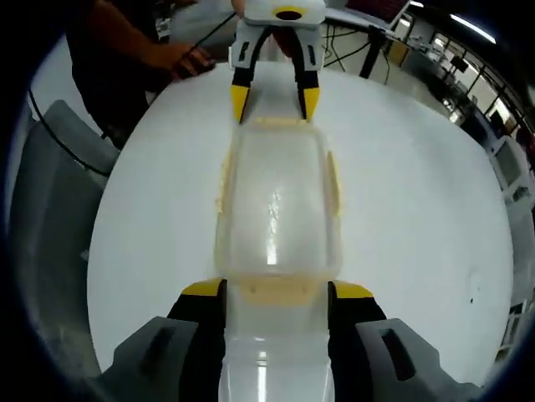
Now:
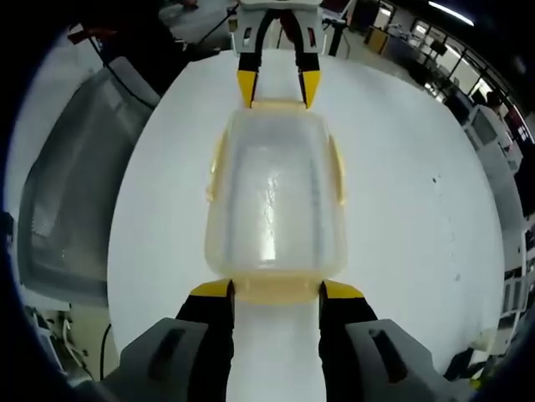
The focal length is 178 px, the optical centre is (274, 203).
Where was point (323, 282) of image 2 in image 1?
on the gripper
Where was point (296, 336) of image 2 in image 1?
out of view
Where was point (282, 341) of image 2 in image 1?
out of view
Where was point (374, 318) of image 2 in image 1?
on the gripper
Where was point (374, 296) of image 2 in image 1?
out of view
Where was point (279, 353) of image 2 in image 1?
out of view
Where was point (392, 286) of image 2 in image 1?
out of view
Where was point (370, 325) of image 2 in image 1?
on the gripper
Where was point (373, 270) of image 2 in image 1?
out of view
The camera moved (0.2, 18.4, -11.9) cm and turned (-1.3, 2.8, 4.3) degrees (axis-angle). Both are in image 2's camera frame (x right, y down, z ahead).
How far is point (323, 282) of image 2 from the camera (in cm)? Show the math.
Match in image 1: it moves with the camera, so can't triangulate
Depth by eye ≈ 10.3 cm
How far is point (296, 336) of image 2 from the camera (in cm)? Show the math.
Match in image 1: out of view, so can't triangulate
Depth by eye ≈ 15.5 cm
